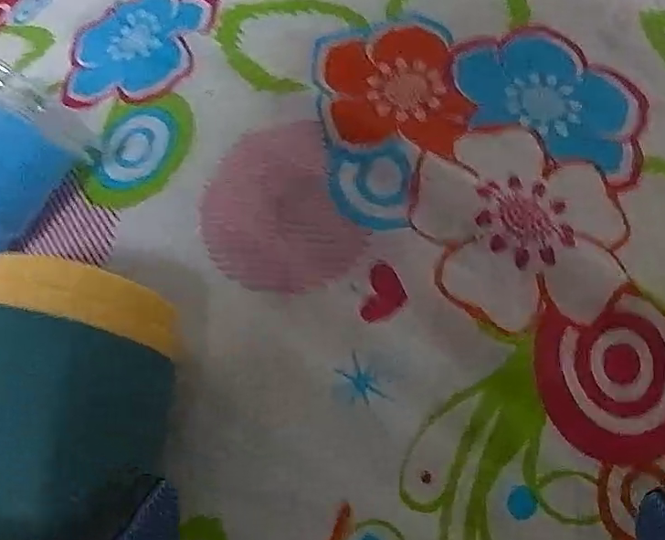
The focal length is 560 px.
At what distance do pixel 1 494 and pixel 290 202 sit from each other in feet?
0.397

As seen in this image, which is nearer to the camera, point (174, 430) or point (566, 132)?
point (174, 430)

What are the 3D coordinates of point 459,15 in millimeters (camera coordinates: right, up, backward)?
(49, 104, -208)

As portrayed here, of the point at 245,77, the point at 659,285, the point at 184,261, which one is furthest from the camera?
the point at 245,77

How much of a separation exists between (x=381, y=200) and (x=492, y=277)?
4.3 centimetres

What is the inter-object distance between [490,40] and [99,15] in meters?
0.188

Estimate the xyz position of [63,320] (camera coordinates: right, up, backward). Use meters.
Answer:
(-0.060, -0.010, -0.115)

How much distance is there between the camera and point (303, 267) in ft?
0.558

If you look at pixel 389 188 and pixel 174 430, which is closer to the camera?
pixel 174 430

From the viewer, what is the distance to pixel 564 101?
7.22 inches

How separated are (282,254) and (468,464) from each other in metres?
0.083

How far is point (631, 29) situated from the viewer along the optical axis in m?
0.196

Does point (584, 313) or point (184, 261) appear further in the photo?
point (184, 261)

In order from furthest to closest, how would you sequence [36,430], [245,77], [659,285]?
[245,77]
[659,285]
[36,430]

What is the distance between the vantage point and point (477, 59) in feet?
0.643

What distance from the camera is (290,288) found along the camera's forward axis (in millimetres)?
168

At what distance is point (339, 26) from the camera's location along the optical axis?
212mm

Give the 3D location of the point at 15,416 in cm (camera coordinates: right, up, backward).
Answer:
(-7.2, -3.0, -10.8)

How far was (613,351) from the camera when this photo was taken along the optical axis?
5.73 inches

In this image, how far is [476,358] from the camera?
15.1 cm

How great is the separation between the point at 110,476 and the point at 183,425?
4.1 cm

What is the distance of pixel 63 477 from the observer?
0.108 m
